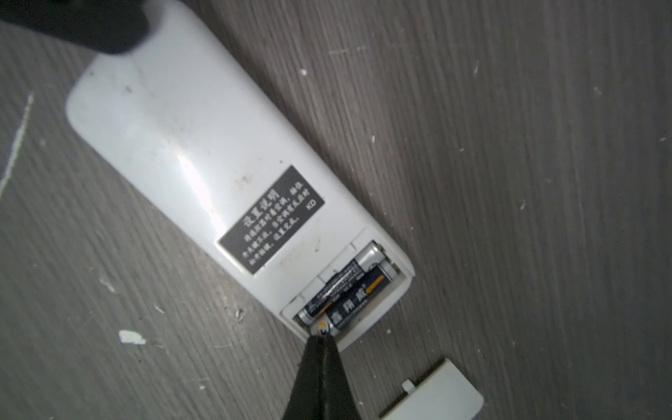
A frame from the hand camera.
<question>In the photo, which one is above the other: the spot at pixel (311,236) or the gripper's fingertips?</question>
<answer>The spot at pixel (311,236)</answer>
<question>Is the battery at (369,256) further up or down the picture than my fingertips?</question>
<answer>Up</answer>
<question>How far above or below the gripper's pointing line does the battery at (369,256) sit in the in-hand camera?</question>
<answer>Up 2.8 cm</answer>
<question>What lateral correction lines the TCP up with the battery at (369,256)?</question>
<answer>Right 2.1 cm</answer>
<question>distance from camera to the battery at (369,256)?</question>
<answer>9.8 cm</answer>
